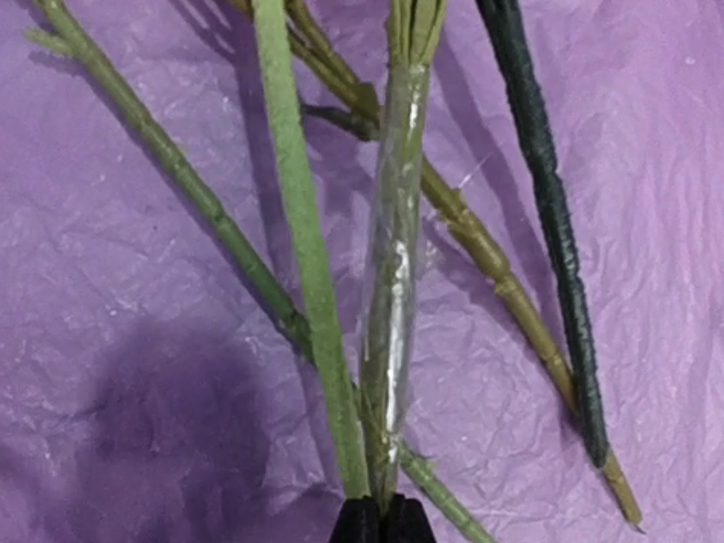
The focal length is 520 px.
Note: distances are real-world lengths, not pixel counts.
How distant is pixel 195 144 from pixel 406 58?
0.174 feet

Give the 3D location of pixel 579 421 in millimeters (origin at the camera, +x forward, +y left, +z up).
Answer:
(132, -60, -42)

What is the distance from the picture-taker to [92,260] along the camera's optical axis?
0.346 feet

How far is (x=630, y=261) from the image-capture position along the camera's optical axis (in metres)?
0.146

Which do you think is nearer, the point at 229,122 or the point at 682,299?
the point at 229,122

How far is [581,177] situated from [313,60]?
85mm

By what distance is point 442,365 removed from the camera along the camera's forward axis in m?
0.131

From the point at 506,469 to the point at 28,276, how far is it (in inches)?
5.25

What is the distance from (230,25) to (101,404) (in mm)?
96

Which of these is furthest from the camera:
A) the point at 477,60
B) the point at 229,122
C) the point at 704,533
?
the point at 704,533

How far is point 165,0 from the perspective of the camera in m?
0.112

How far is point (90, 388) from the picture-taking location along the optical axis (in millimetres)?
102

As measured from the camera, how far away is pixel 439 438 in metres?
0.131

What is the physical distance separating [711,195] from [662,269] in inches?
1.60

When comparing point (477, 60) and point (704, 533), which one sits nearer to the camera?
point (477, 60)

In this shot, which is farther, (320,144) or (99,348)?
(320,144)

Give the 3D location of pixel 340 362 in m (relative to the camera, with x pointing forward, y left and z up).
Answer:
(0.107, 0.004, -0.019)

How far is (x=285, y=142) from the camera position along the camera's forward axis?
9.7 centimetres

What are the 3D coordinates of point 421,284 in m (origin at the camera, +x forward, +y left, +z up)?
(0.129, -0.015, -0.003)

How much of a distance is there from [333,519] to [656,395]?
11.7cm

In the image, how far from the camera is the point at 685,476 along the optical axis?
165 millimetres

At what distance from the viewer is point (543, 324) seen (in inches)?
5.07

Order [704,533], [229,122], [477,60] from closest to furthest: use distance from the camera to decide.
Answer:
[229,122]
[477,60]
[704,533]
